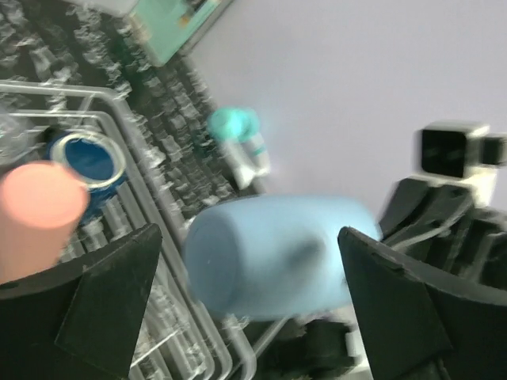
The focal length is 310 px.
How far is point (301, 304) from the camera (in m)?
0.159
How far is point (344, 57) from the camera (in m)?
0.689
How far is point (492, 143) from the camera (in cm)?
23.6
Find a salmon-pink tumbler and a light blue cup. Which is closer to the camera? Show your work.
Salmon-pink tumbler: pixel (44, 198), depth ≈ 25.0 cm
Light blue cup: pixel (263, 259), depth ≈ 15.0 cm
Comparison: 15.0 < 25.0
Closer: light blue cup
